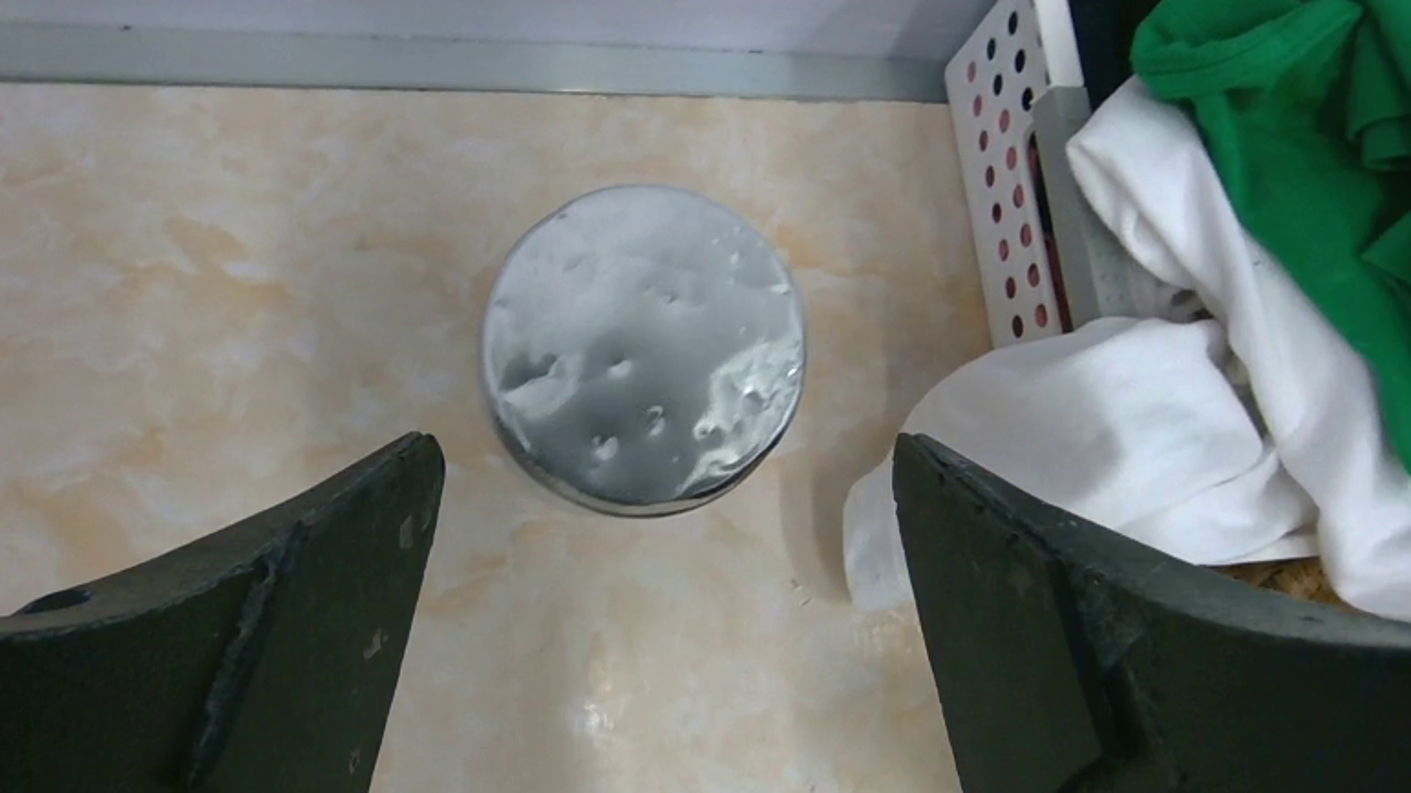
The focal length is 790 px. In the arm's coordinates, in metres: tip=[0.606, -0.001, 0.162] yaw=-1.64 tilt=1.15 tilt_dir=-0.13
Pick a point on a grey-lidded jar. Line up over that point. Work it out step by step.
Grey-lidded jar: pixel (644, 346)
Spot straight below the gripper: (663, 456)
Error right in the image ≈ -0.006 m
Error up in the image ≈ 0.016 m
Image right, in the arm's axes = (cos(yaw), sin(yaw)) = (cos(-1.64), sin(-1.64)) = (-0.069, -0.998)
Image up, in the arm's axes = (-sin(yaw), cos(yaw)) = (0.998, -0.069)
Move = error right · image right + error up · image up = -0.006 · (-0.069, -0.998) + 0.016 · (0.998, -0.069) = (0.016, 0.005) m
Target = tip + move = (0.606, -0.001) + (0.016, 0.005) = (0.622, 0.004) m
Distance to move = √(0.016² + 0.005²) = 0.017 m
Lined up to begin with (within 0.02 m)? 0.017 < 0.02, so yes
